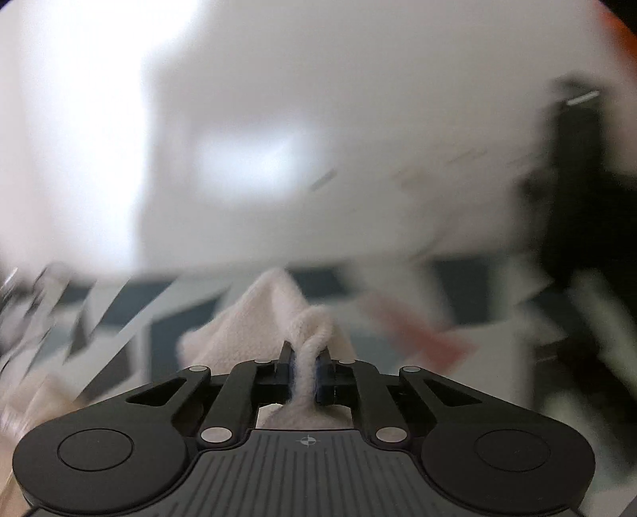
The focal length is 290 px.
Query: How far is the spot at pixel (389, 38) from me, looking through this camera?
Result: 23.3 cm
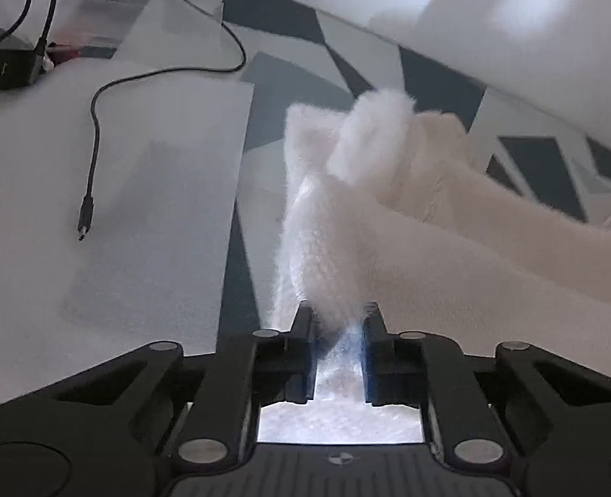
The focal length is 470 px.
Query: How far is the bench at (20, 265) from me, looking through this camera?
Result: 21.5 cm
